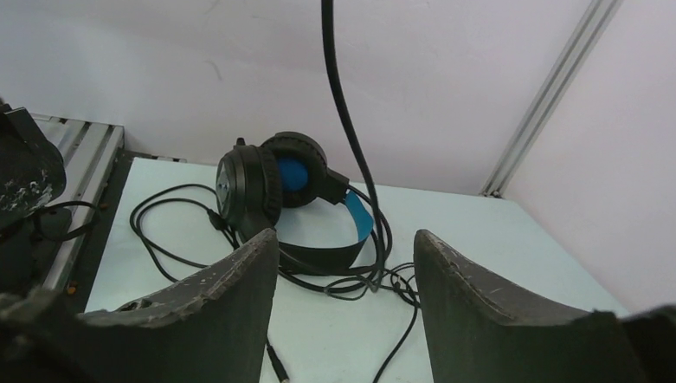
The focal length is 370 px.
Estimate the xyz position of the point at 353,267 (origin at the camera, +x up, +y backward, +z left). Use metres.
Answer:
(-0.090, -0.442, -0.018)

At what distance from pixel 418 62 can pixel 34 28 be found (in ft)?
1.761

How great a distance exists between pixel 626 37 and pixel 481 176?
13.57 inches

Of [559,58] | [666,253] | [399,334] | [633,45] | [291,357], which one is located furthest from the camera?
[559,58]

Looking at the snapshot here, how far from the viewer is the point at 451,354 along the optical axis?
89 millimetres

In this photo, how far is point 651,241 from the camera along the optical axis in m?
0.539

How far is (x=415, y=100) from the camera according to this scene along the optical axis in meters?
0.660

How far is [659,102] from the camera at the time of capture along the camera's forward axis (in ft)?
1.794

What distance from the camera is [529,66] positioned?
2.224 ft

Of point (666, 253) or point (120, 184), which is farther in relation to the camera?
point (666, 253)

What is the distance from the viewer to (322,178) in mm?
490

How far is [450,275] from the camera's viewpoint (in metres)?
0.094

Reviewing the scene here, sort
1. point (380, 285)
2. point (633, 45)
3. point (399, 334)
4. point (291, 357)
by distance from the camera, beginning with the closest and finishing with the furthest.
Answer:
point (291, 357) < point (399, 334) < point (380, 285) < point (633, 45)

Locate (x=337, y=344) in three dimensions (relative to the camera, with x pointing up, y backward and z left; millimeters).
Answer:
(-147, -357, 1)

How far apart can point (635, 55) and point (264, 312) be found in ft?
2.401

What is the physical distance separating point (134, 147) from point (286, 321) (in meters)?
0.398

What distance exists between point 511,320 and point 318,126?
60.0 cm

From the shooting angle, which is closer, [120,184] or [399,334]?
[399,334]

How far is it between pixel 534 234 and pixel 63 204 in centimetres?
70.3

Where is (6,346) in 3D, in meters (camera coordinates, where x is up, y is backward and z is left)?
(-0.014, -0.035, 0.031)

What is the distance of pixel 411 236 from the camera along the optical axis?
54.8 centimetres

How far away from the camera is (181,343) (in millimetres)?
62
